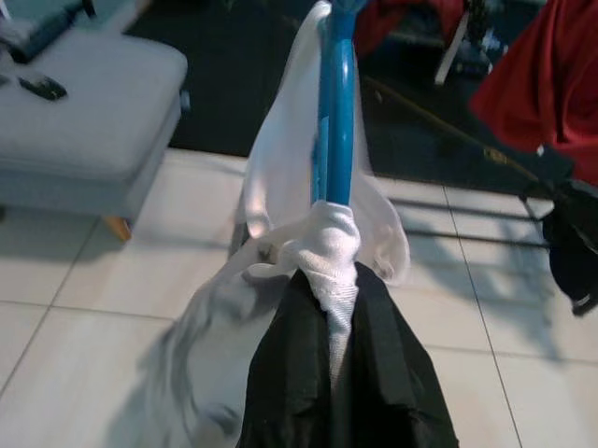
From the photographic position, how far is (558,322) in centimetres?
107.2

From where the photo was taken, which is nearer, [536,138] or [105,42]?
[536,138]

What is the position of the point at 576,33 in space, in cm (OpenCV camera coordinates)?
(49.1, -33.8, 68.5)

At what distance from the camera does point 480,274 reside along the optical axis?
1161mm

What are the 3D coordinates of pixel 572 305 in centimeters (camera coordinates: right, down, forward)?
(79.6, 25.3, 112.1)

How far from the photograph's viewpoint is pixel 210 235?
1067 millimetres

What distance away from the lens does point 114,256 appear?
3.177 ft

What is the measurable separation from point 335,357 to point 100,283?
0.991m

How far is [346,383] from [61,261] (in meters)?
1.066

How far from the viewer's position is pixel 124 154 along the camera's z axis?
768 mm

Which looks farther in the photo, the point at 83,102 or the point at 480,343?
the point at 480,343

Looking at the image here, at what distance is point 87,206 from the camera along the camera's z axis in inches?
32.82

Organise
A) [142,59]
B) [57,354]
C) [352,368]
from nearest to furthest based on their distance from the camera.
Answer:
1. [352,368]
2. [57,354]
3. [142,59]

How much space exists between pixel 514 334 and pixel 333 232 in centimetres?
115.2

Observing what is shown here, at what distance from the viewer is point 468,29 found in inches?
60.77

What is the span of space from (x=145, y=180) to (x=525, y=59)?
0.874 metres

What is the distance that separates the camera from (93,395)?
0.770 metres

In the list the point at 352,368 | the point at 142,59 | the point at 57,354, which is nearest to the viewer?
the point at 352,368

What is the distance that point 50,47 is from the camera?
924 mm

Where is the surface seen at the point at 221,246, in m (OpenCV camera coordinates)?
(-0.226, 0.072, 1.046)

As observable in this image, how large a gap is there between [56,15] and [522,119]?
1.163m

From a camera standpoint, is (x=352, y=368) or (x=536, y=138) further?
(x=536, y=138)

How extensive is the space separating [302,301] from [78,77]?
1.007 metres
